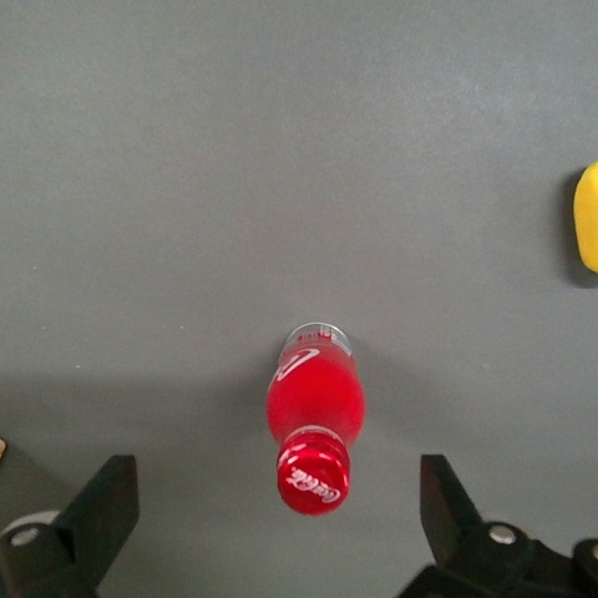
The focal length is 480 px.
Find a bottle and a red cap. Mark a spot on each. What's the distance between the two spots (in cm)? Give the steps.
Bottle: pixel (315, 395), depth ≈ 22.3 cm
Red cap: pixel (313, 466), depth ≈ 17.4 cm
Difference across the image ≈ 1.6 cm
Depth difference = 22.3 − 17.4 = 4.9 cm
Total distance = √(difference across the image² + depth difference²) = √(1.6² + 4.9²) = 5.2 cm
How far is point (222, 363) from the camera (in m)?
0.360
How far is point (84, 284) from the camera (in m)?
0.355
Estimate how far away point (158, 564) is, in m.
0.380
